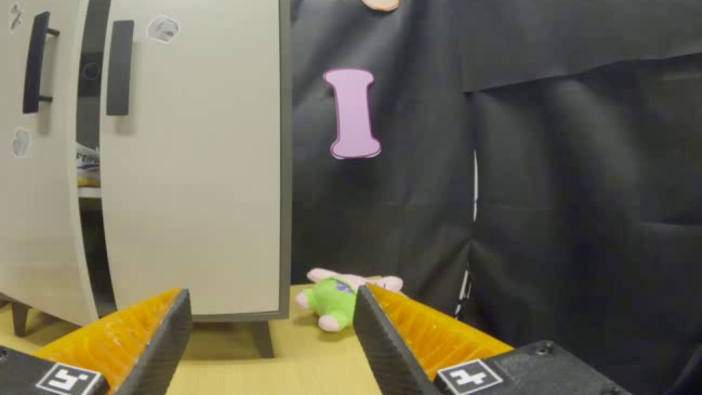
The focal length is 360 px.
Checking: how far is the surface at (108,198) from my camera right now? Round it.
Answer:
Approx. 0.37 m.
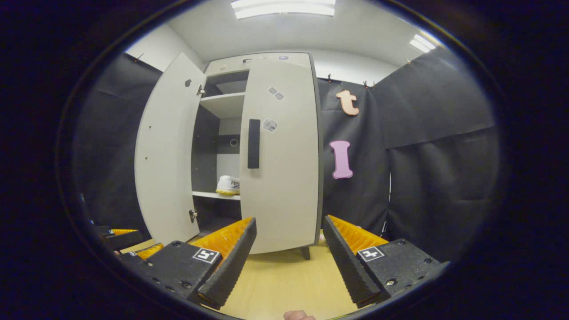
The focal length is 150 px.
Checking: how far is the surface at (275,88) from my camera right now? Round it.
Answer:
Approx. 0.45 m.
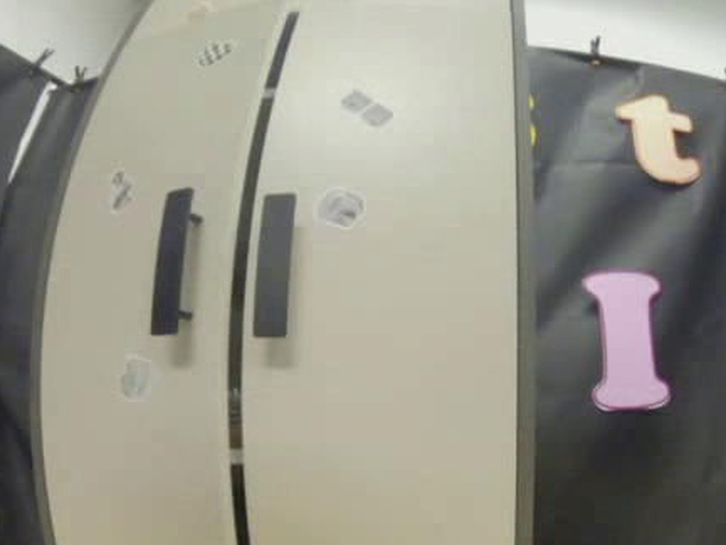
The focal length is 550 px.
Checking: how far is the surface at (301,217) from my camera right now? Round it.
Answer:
Approx. 0.51 m.
